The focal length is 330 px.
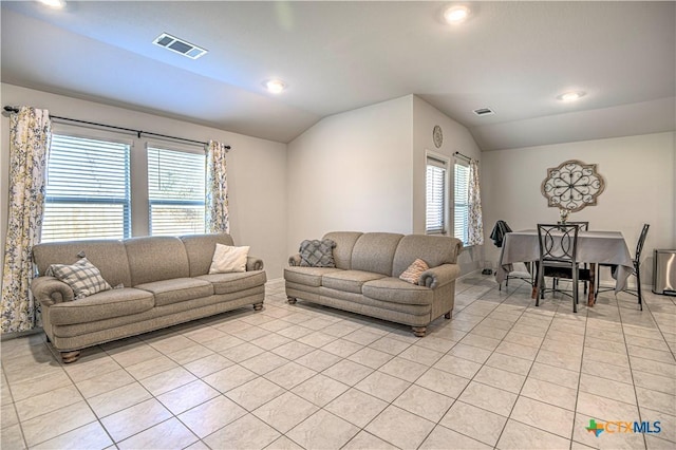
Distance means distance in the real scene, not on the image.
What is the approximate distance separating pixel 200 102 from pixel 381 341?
3639mm

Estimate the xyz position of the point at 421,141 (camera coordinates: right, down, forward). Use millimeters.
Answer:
(1165, -1165, 4625)

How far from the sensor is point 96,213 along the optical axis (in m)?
3.81

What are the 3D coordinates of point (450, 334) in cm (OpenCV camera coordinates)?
(112, 109, 332)

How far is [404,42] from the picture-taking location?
3.14 metres

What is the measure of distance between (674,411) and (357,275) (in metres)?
2.72

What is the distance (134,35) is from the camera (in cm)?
298

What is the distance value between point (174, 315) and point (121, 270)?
31.8 inches

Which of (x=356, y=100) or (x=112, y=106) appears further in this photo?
(x=356, y=100)

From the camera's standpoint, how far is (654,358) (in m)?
2.74

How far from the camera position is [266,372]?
255cm

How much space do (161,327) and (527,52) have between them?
4.52 meters

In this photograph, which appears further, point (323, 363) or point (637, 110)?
point (637, 110)

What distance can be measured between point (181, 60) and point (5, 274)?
8.68ft

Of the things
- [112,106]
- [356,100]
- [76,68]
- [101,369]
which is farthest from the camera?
[356,100]

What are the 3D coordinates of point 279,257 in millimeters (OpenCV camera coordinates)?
(-1047, 575, 5953)

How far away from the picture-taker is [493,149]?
6738 millimetres

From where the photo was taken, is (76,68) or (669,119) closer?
(76,68)

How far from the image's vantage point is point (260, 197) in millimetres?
5617

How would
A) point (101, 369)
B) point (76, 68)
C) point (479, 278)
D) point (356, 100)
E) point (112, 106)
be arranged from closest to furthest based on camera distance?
point (101, 369)
point (76, 68)
point (112, 106)
point (356, 100)
point (479, 278)

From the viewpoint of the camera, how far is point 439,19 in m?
2.77

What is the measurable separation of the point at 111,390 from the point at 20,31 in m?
3.03

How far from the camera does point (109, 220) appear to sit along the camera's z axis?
3922 millimetres
